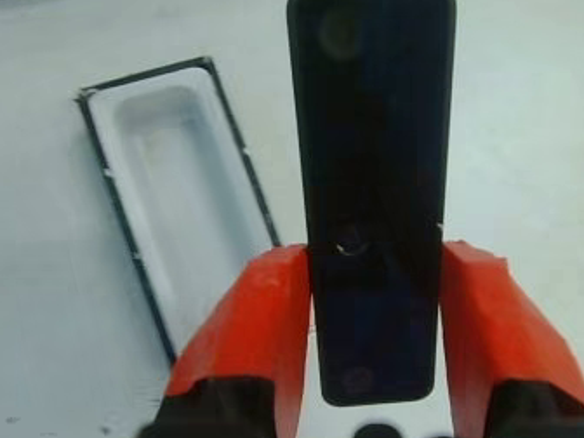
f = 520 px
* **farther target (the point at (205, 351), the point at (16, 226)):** the point at (16, 226)
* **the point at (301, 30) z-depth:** 10 cm
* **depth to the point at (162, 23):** 23 cm
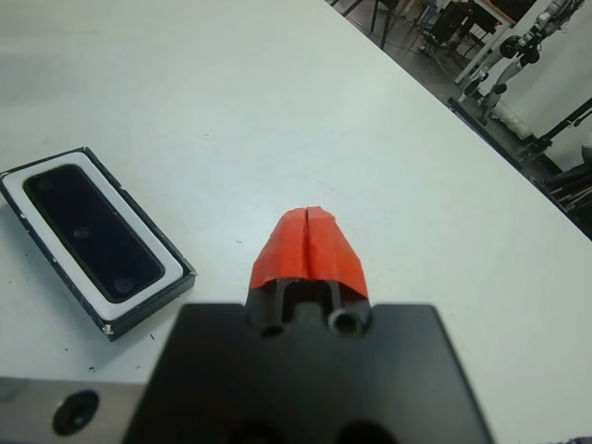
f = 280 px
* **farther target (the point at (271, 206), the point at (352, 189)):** the point at (352, 189)
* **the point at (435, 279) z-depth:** 25 cm
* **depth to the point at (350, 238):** 24 cm
